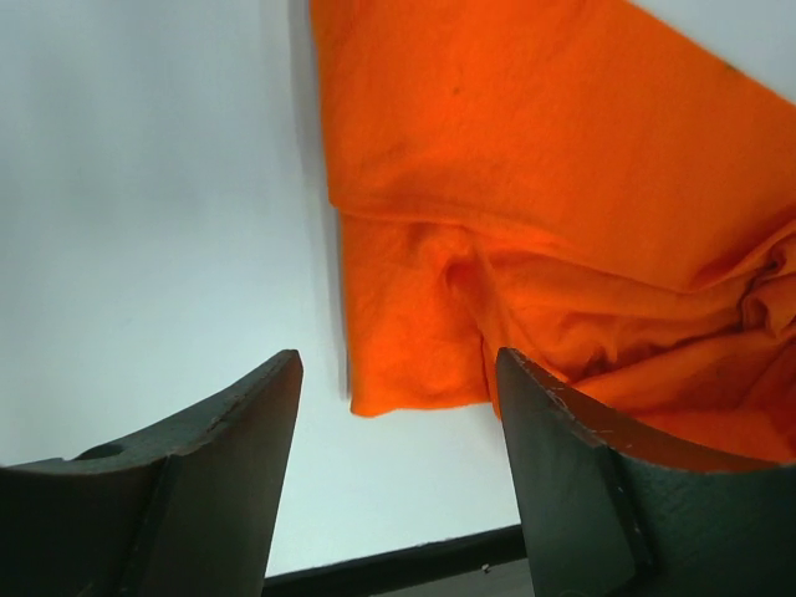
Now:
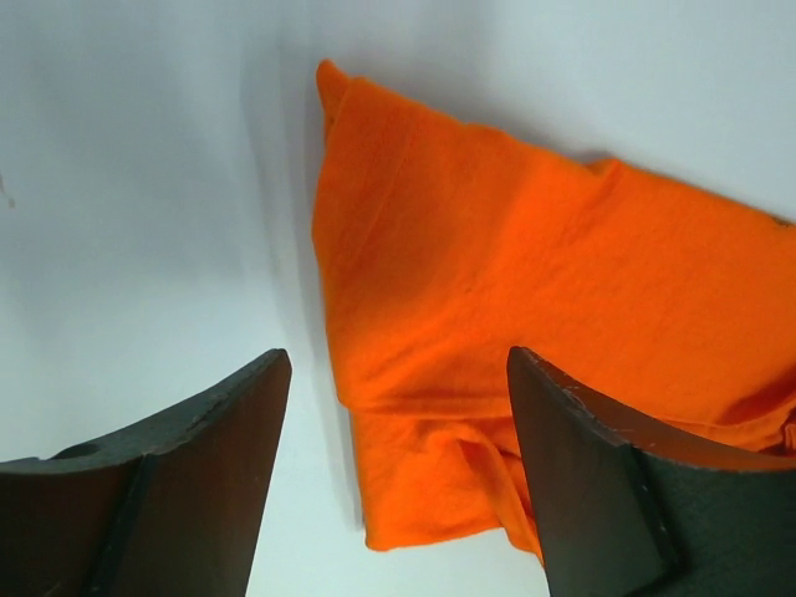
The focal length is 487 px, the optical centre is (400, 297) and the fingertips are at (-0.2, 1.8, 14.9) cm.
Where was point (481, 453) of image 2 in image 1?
[472, 290]
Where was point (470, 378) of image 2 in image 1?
[459, 192]
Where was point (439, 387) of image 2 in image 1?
[430, 194]
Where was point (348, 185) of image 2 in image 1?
out of view
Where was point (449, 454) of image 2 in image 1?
[438, 290]
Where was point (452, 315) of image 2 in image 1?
[440, 120]
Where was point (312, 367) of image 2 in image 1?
[302, 182]
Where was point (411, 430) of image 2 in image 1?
[403, 240]
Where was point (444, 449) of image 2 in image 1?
[433, 278]
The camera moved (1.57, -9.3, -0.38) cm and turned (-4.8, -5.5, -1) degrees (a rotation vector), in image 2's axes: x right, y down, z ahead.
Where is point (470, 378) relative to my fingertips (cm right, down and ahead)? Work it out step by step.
Match in image 1: (459, 192)
Lens distortion: small
Corrected for the turn = (459, 192) rotated by (4.8, 5.5, 1) degrees = (511, 148)
Shift in y = 148 - 378 = -230 px
Pixels from centre = 148 - 297 = -149 px
Depth = (focal length × move down - pixels from centre × move ahead) / shift = (487 × (-9.3) - (-149) × (-0.38)) / (-230) = (-4529.1 - 56.62) / (-230) = -4585.72 / (-230) = 19.9 cm
Right of the camera = (x - centre x) × depth / focal length = (470 - 400) × 19.9 / 487 = 2.9 cm
Down from the camera = (y - centre y) × depth / focal length = (378 - 297) × 19.9 / 487 = 3.3 cm
From the fingertips = (right, down, depth) - fingertips = (2.9, 3.3, 19.9) - (-0.2, 1.8, 14.9) = (3.1, 1.5, 5.0) cm
Would closing now pinch that exact spot? no
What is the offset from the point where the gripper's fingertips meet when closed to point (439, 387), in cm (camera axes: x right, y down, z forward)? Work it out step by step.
Match in image 1: (430, 194)
Lens distortion: small
Corrected for the turn = (430, 194) rotated by (4.8, 5.5, 1) degrees = (481, 150)
Shift in y = 150 - 387 = -237 px
Pixels from centre = 150 - 297 = -147 px
Depth = (focal length × move down - pixels from centre × move ahead) / shift = (487 × (-9.3) - (-147) × (-0.38)) / (-237) = (-4529.1 - 55.86) / (-237) = -4584.96 / (-237) = 19.3 cm
Right of the camera = (x - centre x) × depth / focal length = (439 - 400) × 19.3 / 487 = 1.5 cm
Down from the camera = (y - centre y) × depth / focal length = (387 - 297) × 19.3 / 487 = 3.6 cm
From the fingertips = (right, down, depth) - fingertips = (1.5, 3.6, 19.3) - (-0.2, 1.8, 14.9) = (1.7, 1.8, 4.4) cm
Would closing now pinch that exact spot? no
